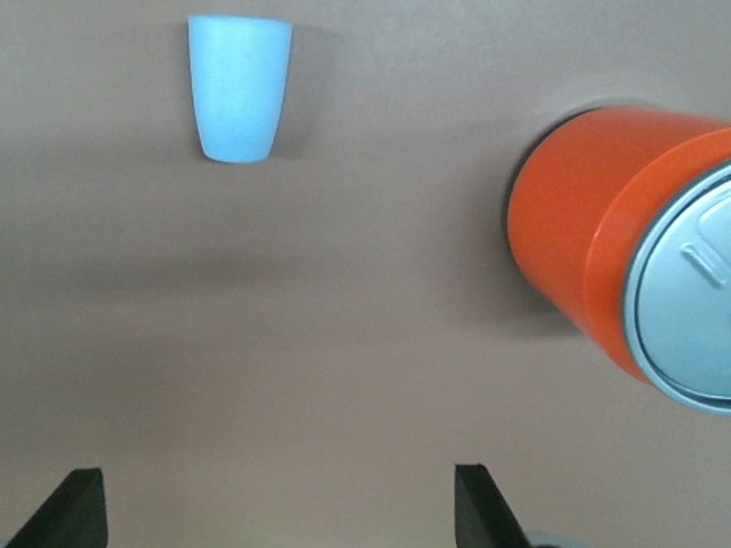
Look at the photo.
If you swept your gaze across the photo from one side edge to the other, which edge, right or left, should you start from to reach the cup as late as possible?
right
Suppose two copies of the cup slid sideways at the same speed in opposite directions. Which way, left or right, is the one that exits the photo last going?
right
